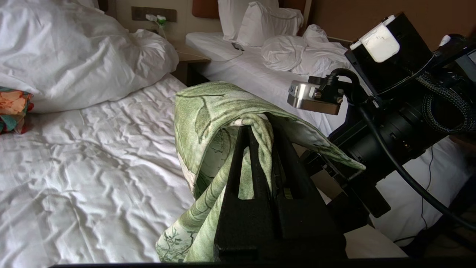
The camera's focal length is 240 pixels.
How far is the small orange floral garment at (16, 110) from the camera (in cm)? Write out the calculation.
Physical size ~ 12.1 cm
Endpoints: (16, 90), (16, 132)
Size in pixels = 132 - 90 = 42 px
Distance = focal length * physical size / size in pixels = 240 * 12.1 / 42 = 69.1 cm
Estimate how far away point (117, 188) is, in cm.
59.0
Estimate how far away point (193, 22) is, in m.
2.008
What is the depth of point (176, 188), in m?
0.622
